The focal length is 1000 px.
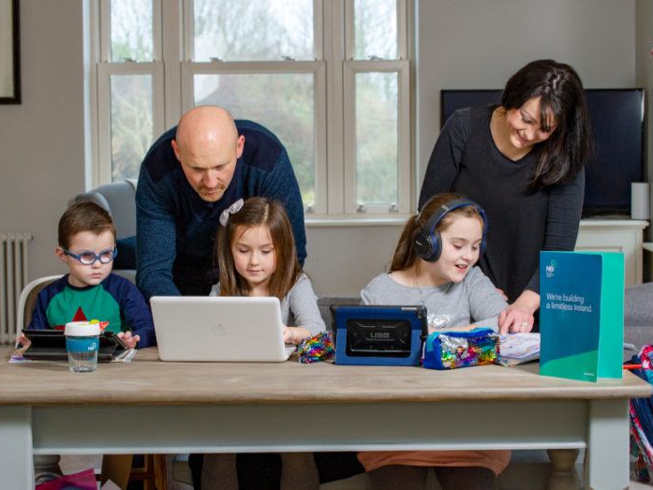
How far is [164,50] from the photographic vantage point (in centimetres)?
616

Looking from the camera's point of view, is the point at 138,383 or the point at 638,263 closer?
the point at 138,383

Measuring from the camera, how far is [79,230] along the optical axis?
2485 mm

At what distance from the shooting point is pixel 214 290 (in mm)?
2561

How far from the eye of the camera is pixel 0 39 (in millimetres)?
5970

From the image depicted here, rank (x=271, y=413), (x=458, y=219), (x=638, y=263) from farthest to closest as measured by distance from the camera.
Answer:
(x=638, y=263) → (x=458, y=219) → (x=271, y=413)

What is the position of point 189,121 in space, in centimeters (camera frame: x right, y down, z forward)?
(-33, -30, 240)

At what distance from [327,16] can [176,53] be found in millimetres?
960

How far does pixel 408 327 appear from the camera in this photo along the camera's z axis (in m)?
2.07

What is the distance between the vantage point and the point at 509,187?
266 cm

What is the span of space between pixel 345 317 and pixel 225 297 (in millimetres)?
253

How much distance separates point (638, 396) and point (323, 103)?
179 inches

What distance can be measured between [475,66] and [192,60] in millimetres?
1746

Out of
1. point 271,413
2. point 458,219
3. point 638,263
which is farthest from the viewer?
point 638,263

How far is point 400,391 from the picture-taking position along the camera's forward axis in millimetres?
1845

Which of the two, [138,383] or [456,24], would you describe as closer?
[138,383]

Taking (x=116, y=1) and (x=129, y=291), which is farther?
(x=116, y=1)

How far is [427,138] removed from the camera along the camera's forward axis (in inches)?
231

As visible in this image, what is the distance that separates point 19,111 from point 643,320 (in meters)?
4.12

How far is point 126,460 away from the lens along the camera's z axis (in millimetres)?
2649

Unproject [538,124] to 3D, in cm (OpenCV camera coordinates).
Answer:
(53, -30, 250)

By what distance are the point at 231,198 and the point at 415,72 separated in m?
3.69

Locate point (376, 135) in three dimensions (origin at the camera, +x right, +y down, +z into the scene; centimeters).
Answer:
(31, -68, 623)
